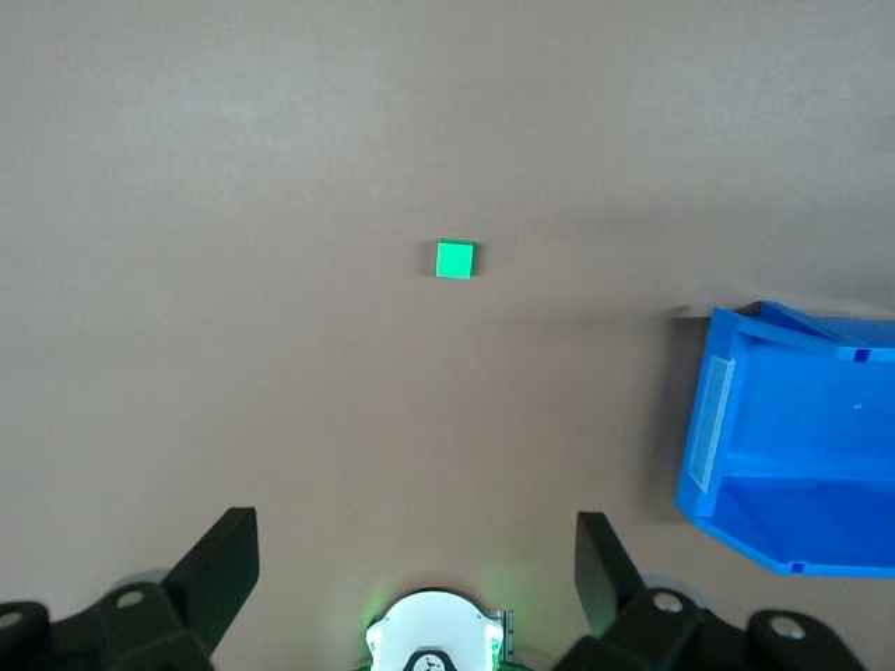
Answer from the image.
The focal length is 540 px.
Q1. In the wrist view, how should the gripper be shifted to sit in line with the green cube in meters?
A1. right by 0.01, then up by 0.12

